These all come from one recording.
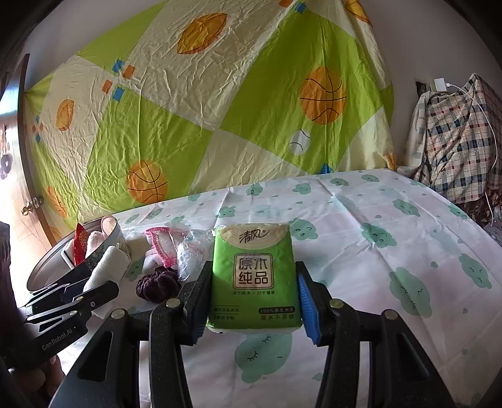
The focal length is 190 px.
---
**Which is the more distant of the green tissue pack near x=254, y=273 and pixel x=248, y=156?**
pixel x=248, y=156

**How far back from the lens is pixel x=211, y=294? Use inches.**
4

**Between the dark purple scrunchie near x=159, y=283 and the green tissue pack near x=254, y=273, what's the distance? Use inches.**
6

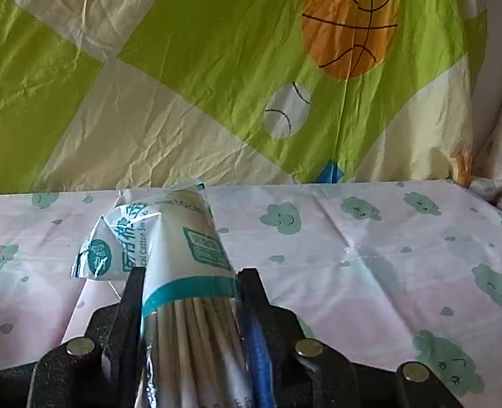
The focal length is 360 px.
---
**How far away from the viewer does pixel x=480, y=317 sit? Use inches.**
9

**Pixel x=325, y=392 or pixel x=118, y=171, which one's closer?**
pixel x=325, y=392

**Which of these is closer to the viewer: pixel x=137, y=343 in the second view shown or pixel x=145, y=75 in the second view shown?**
pixel x=137, y=343 in the second view shown

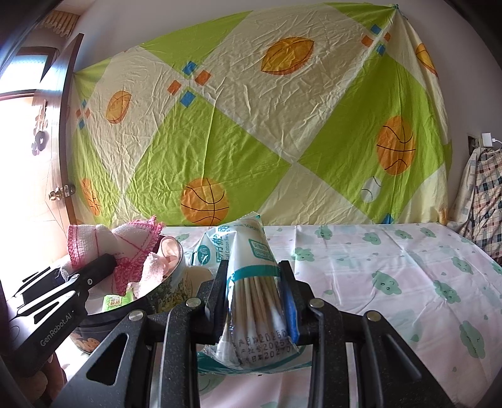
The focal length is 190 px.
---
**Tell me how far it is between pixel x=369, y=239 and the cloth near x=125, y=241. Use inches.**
18

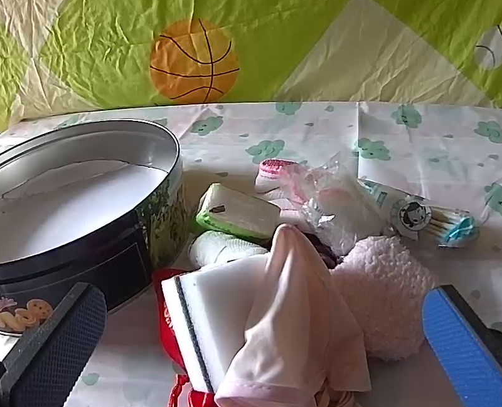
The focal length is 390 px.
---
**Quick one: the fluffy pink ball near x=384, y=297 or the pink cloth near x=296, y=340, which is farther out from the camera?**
fluffy pink ball

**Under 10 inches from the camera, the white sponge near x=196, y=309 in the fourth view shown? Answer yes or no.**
Yes.

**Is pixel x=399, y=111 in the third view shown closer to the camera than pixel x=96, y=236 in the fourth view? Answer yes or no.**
No.

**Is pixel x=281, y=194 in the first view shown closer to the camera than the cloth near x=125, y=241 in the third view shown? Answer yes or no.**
No.

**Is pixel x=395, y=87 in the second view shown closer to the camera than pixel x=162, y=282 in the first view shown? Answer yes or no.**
No.

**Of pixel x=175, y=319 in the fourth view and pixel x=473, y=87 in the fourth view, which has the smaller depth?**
pixel x=175, y=319 in the fourth view

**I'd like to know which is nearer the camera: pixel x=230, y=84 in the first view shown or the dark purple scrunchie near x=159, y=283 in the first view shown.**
dark purple scrunchie near x=159, y=283 in the first view shown

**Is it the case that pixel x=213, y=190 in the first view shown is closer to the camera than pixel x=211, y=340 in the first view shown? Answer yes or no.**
No.

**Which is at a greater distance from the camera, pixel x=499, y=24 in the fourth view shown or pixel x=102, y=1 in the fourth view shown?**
pixel x=102, y=1 in the fourth view shown

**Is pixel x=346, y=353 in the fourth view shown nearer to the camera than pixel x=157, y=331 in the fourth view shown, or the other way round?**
pixel x=346, y=353 in the fourth view shown

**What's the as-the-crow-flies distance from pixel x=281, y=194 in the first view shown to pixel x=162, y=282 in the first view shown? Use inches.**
12

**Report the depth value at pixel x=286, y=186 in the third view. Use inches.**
19

